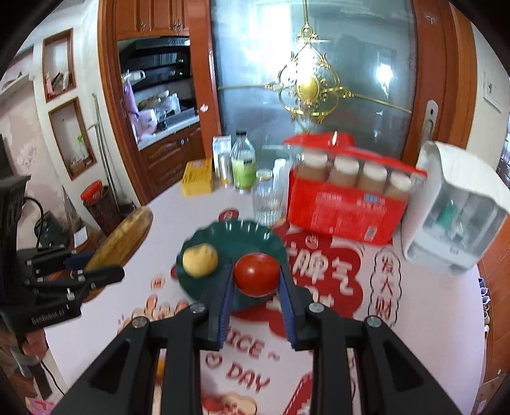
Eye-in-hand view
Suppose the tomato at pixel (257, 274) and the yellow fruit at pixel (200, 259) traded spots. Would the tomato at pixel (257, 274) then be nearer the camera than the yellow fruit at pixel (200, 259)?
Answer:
no
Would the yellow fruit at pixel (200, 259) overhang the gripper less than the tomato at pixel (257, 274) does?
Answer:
no
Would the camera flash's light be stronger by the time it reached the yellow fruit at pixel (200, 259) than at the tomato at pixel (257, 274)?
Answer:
no
